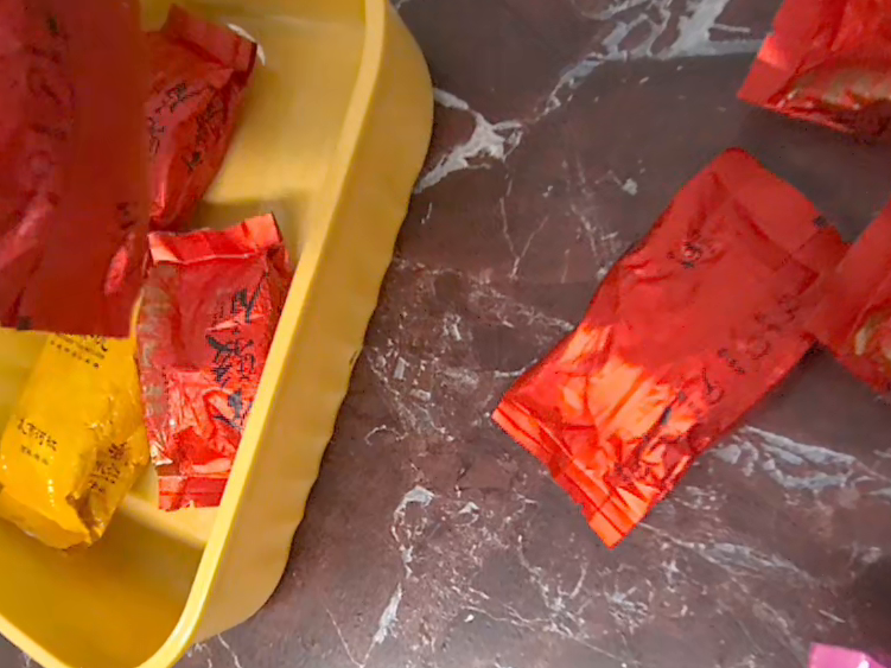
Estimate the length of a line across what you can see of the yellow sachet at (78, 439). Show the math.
Real size: about 8.1 cm
Endpoints: (34, 536), (125, 339)
Size in the image = sqrt((125 - 34)^2 + (536 - 339)^2) = 217 px
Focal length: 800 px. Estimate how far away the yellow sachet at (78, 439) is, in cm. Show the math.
Depth = focal length * real size / size in the image = 800 * 8.1 / 217 = 29.9 cm
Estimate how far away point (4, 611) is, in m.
0.286
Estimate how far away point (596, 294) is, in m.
0.233
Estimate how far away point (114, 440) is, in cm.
30.4
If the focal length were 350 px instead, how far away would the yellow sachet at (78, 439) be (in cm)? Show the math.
Depth = focal length * real size / size in the image = 350 * 8.1 / 217 = 13.1 cm
